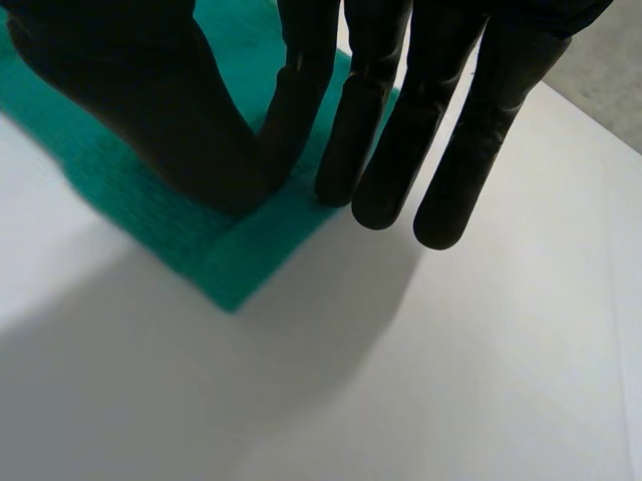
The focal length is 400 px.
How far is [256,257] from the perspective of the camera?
141 millimetres

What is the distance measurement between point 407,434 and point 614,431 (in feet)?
0.366

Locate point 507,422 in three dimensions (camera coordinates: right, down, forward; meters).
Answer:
(0.071, 0.069, 0.147)

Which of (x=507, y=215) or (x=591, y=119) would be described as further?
(x=591, y=119)

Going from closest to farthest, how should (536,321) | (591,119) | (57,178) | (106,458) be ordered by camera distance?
(106,458), (57,178), (536,321), (591,119)

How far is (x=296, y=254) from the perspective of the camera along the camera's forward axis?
0.147 m

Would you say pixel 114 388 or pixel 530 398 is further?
pixel 530 398

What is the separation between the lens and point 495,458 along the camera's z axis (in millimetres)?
135

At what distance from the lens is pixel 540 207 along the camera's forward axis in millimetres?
275

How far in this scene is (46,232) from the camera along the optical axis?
118 mm

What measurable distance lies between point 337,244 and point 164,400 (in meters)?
0.083

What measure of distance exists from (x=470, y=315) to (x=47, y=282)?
15.8 cm

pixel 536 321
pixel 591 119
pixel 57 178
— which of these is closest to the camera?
pixel 57 178

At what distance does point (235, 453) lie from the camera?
10.5 centimetres

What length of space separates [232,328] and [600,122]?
631mm

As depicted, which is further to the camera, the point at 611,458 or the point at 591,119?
the point at 591,119

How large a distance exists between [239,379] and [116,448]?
0.114 feet

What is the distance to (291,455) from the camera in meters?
0.108

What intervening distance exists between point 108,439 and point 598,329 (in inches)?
9.27

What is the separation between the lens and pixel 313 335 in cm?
13.4

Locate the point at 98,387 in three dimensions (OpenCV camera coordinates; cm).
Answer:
(-5.7, 3.9, 10.2)

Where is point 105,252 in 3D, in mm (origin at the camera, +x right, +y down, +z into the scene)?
(-65, 5, 121)

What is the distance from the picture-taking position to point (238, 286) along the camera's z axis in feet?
0.434
